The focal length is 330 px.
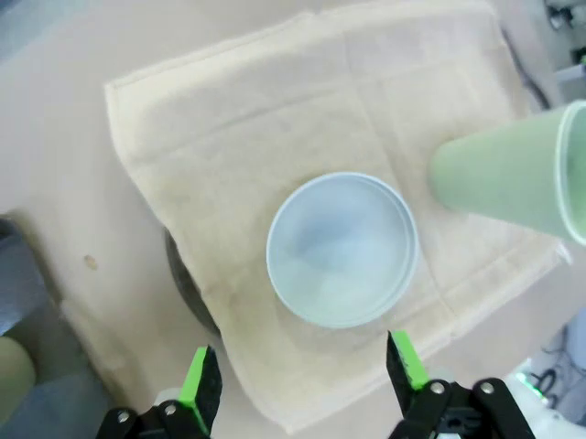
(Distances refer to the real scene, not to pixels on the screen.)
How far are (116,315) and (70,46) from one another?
0.243 m

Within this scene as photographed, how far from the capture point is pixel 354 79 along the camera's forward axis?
0.275m

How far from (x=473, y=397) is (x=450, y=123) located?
0.970 ft

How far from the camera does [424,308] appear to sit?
31.4 centimetres

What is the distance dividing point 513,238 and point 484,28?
26.6cm

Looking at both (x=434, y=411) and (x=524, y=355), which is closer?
(x=434, y=411)

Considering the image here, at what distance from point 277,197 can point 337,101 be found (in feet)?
0.326

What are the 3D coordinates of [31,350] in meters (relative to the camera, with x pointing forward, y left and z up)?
(0.234, 0.246, -0.119)

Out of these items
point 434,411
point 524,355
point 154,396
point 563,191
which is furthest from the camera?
point 524,355

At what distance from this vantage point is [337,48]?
26.1cm

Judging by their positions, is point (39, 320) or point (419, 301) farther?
point (419, 301)

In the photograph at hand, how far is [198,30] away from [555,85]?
50.2 cm

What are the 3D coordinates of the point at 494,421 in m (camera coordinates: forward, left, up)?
(0.069, -0.058, -0.054)

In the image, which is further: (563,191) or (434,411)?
(563,191)

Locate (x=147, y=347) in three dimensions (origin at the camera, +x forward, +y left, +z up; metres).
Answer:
(0.266, 0.126, -0.109)

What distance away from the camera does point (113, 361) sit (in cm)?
25.9

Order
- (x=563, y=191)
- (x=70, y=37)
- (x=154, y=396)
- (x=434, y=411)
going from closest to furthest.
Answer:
(x=434, y=411)
(x=563, y=191)
(x=70, y=37)
(x=154, y=396)

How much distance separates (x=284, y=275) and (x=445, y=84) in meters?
0.253

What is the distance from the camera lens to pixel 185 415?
95 mm

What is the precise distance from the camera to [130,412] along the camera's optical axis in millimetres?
93

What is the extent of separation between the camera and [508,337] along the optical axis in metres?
0.382

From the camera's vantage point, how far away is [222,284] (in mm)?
263

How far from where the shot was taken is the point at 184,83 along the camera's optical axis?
0.242 metres
